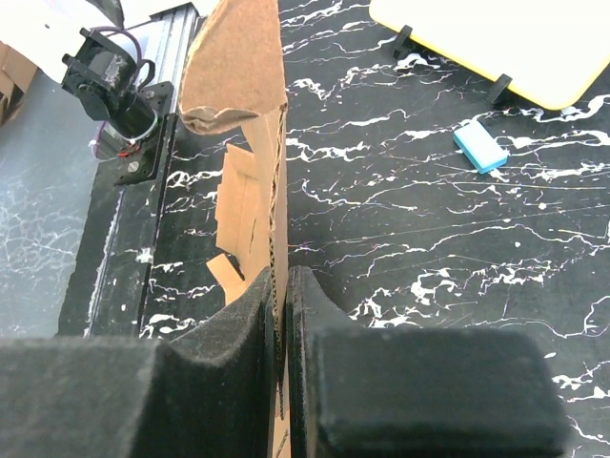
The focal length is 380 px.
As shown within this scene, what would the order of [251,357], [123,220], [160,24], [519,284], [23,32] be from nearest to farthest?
1. [251,357]
2. [519,284]
3. [23,32]
4. [123,220]
5. [160,24]

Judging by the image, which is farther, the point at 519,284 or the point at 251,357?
the point at 519,284

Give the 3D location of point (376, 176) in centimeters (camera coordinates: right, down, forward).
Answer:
(8.1, -6.5, 43.5)

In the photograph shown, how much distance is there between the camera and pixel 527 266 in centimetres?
34.5

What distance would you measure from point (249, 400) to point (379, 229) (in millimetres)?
342

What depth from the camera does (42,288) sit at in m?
0.507

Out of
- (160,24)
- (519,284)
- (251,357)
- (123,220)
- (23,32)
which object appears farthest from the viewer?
(160,24)

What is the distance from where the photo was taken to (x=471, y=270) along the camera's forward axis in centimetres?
35.8

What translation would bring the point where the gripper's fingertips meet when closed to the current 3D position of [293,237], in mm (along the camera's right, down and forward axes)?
(-6, -12, 281)

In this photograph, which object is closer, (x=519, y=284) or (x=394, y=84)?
(x=519, y=284)

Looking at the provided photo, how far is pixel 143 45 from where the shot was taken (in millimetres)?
718

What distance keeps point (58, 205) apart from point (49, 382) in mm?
655

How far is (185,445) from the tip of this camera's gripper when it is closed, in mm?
105

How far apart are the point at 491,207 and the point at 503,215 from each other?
1.4 cm

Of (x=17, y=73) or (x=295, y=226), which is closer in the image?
(x=295, y=226)

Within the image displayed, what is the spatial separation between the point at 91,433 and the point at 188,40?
30.41 inches

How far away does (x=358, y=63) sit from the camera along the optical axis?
525 millimetres

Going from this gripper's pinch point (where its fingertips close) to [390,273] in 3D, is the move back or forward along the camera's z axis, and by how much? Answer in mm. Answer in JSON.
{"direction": "forward", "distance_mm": 230}

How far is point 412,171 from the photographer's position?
42.4 cm

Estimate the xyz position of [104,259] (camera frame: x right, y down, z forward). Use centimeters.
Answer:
(-26.7, 3.5, 49.4)

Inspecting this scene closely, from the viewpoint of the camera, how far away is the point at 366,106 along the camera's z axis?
48.6 cm

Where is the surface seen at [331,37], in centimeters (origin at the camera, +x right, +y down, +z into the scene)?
(3.9, -29.6, 56.7)

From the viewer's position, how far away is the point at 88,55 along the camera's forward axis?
46.0cm

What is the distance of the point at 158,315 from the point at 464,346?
45.0 centimetres

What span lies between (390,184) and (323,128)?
127mm

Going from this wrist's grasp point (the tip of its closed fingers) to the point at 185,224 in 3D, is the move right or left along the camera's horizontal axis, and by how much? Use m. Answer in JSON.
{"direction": "left", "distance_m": 0.147}

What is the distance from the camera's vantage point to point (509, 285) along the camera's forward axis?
342 millimetres
